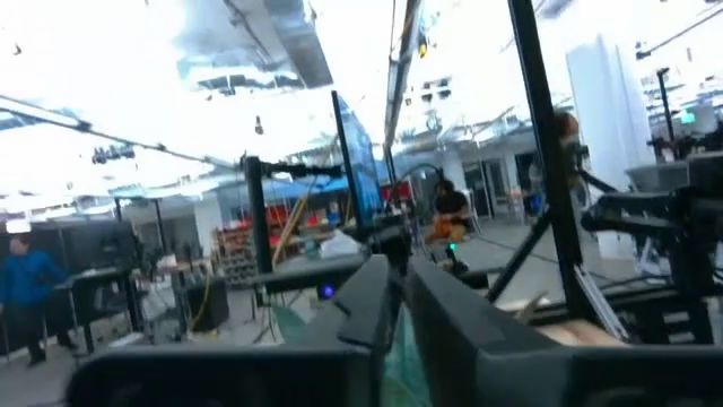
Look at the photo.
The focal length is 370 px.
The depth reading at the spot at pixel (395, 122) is 4.51 m.
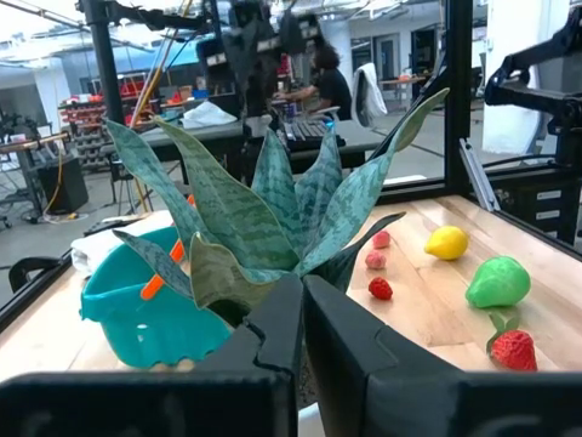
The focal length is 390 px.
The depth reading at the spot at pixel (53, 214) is 3.89 m.
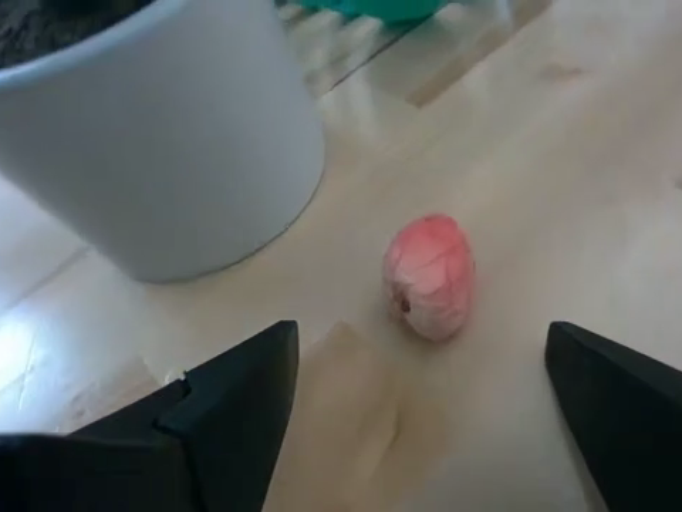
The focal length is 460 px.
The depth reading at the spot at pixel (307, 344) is 0.13 m.
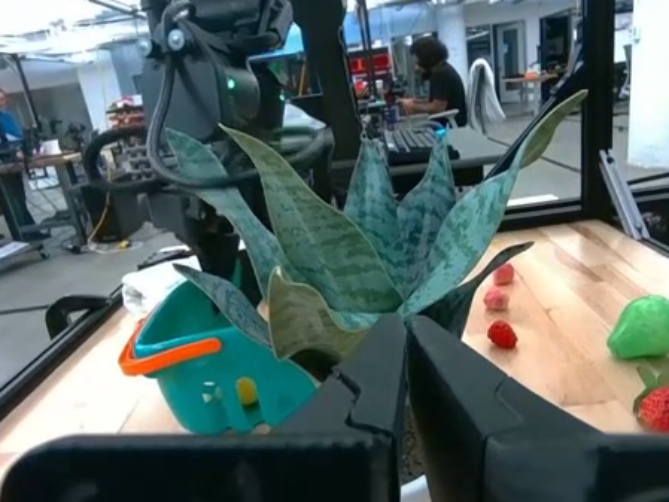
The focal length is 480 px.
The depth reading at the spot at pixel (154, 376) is 0.37 m.
